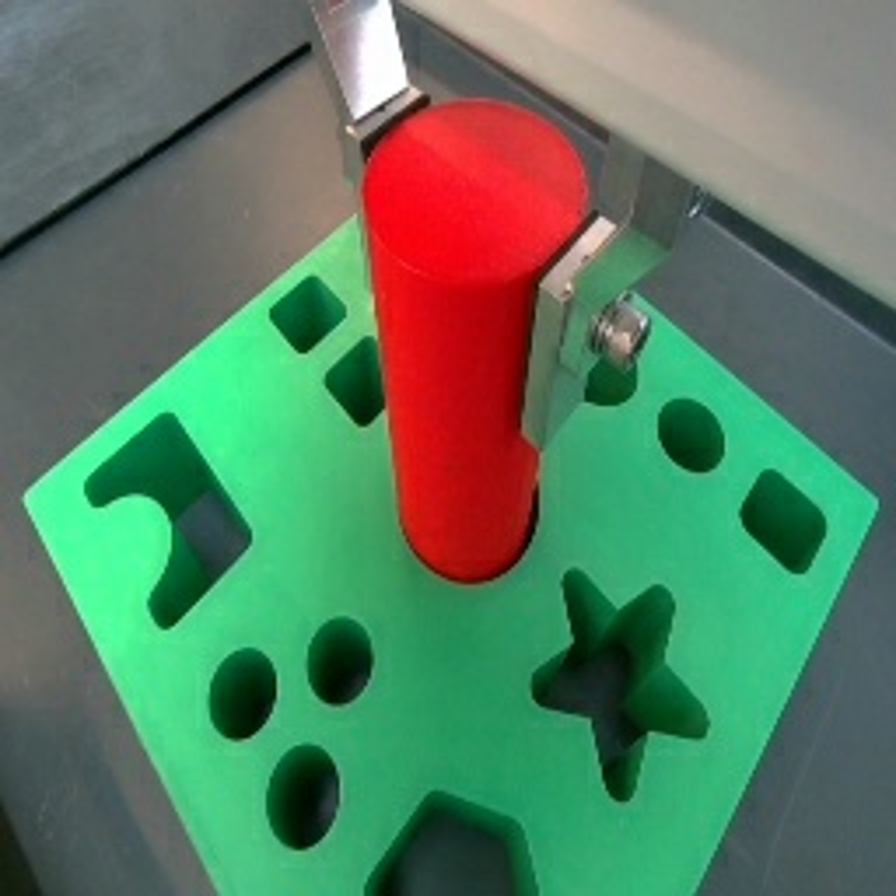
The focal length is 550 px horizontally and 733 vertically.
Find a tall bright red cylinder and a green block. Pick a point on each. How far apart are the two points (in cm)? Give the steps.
Tall bright red cylinder: at (463, 204), depth ≈ 11.6 cm
Green block: at (313, 701), depth ≈ 17.6 cm
Gap across the image ≈ 11.0 cm
Depth gap = 17.6 - 11.6 = 6.0 cm
Total distance = sqrt(gap across the image^2 + depth gap^2) = sqrt(11.0^2 + 6.0^2) = 12.5 cm
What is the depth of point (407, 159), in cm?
12.3
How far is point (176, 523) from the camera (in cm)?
25.3
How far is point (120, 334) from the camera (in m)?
0.298
